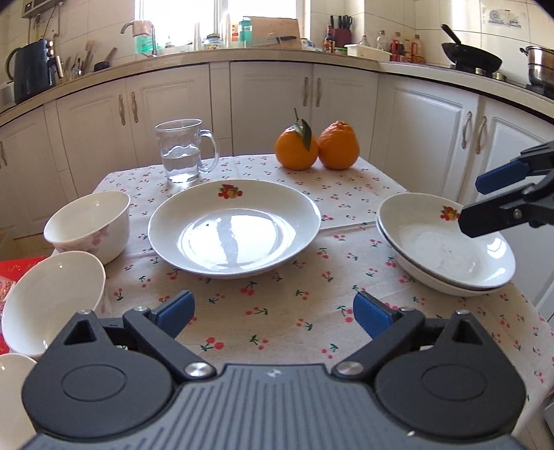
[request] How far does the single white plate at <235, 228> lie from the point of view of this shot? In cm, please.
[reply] 30 cm from the camera.
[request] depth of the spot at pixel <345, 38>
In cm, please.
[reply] Estimated at 124 cm.
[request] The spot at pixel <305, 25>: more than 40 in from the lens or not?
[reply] Yes.
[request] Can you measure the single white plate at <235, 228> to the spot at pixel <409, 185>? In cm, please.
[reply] Roughly 106 cm.
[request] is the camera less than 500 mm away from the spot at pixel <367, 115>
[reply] No.
